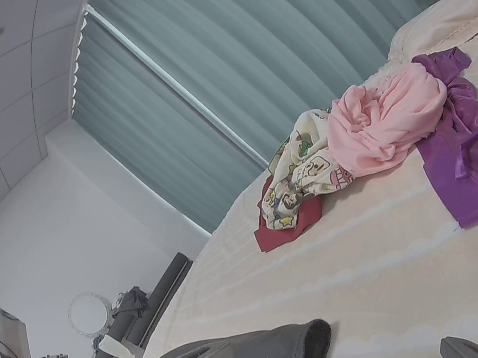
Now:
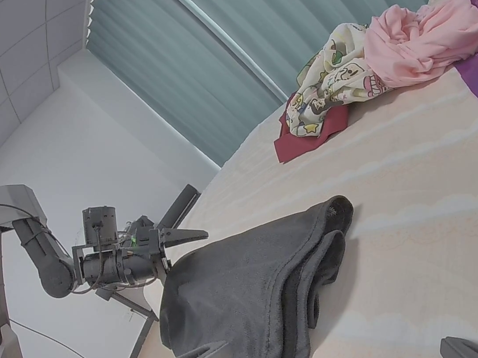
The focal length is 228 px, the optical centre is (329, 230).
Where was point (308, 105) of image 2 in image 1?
[281, 201]
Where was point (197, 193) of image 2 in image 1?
[189, 262]
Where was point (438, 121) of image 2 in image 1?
[404, 225]
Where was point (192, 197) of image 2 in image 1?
[184, 266]
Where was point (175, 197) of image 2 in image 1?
[166, 266]
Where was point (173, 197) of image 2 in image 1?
[165, 267]
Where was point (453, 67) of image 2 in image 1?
[415, 148]
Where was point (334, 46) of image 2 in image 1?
[299, 136]
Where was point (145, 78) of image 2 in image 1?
[130, 149]
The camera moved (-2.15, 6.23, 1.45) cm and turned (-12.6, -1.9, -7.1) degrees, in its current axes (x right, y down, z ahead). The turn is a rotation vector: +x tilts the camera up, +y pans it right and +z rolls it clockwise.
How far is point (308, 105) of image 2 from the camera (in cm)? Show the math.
Same point in image 1: (281, 201)
Lens distortion: too large to triangulate
Depth by eye: about 33.1 cm
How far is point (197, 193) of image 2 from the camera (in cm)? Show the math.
Same point in image 1: (189, 262)
Lens distortion: too large to triangulate
Depth by eye: about 254.7 cm
